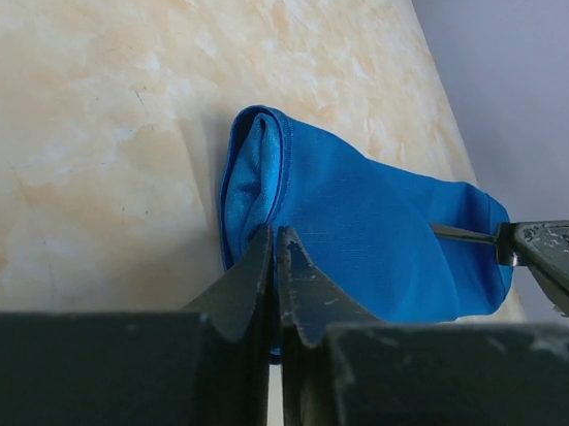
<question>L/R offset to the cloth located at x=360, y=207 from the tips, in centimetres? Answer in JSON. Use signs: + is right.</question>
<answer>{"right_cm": 3.6}</answer>
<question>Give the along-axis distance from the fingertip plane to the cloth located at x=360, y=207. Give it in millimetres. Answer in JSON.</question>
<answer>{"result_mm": 31}</answer>
